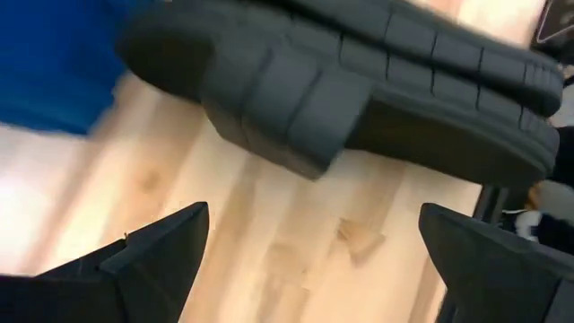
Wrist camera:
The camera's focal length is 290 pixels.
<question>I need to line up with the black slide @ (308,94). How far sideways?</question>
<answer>0.1 cm to the left</answer>
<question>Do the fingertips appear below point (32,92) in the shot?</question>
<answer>yes</answer>
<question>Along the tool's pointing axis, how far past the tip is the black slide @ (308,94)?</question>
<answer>around 5.3 cm</answer>
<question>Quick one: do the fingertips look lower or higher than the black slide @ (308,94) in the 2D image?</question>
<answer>lower</answer>
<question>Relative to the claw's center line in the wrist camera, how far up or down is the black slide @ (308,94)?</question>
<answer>3.8 cm up</answer>
